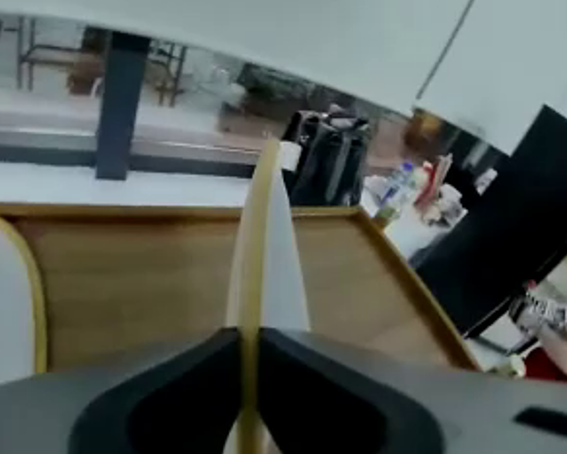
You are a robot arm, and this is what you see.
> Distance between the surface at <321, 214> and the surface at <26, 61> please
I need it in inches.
Around 33.9 in.
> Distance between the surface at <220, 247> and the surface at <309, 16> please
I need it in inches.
Around 21.1 in.
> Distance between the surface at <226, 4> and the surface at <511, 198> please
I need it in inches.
Around 47.5 in.
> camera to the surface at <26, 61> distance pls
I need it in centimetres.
53.3 cm.
